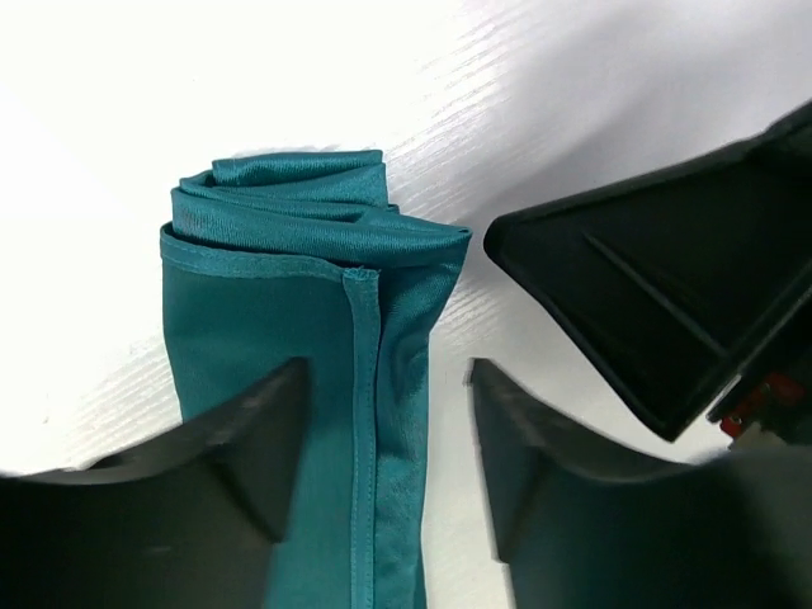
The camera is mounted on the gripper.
Lining my fingers up with the narrow teal-green cloth case @ column 292, row 259 takes a sideways move of 0.030 metres left.
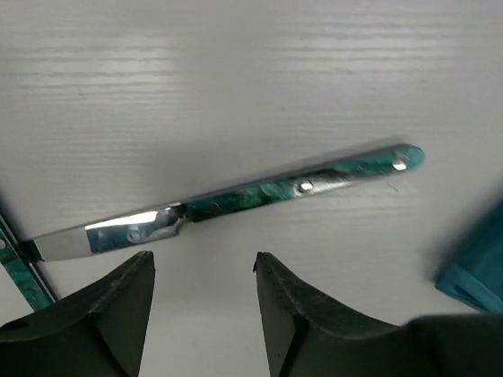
Lining my fingers up with the narrow teal-green cloth case @ column 472, row 279 takes a sideways move of 0.135 metres right.
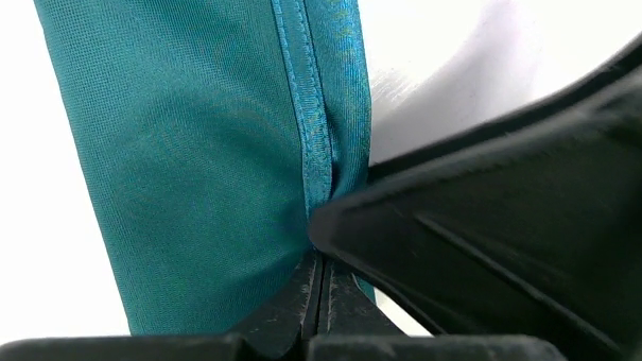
Lining my fingers up with the narrow teal-green cloth case @ column 210, row 69 takes a sideways move of 0.032 metres left.
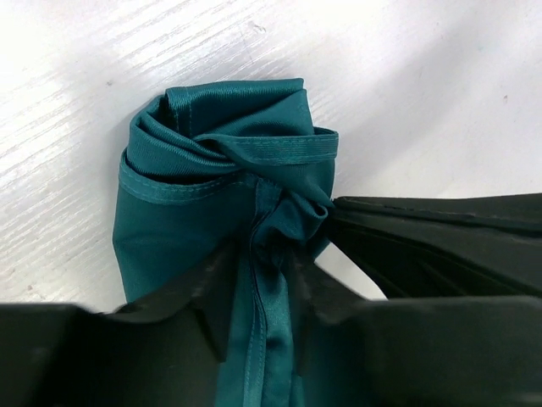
Lining my fingers up with the narrow teal-green cloth case @ column 224, row 158 takes a sideways move of 0.010 metres left.
